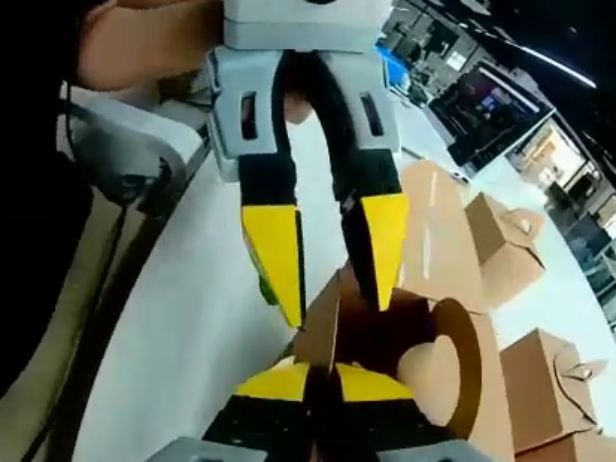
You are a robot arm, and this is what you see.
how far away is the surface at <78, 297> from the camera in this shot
22.8cm, roughly.
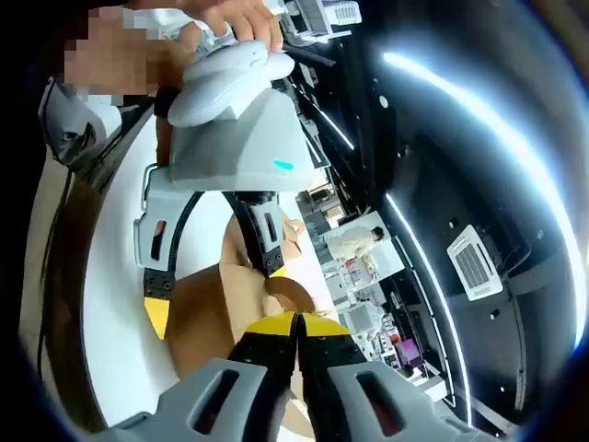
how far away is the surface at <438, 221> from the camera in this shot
252.8cm, roughly.
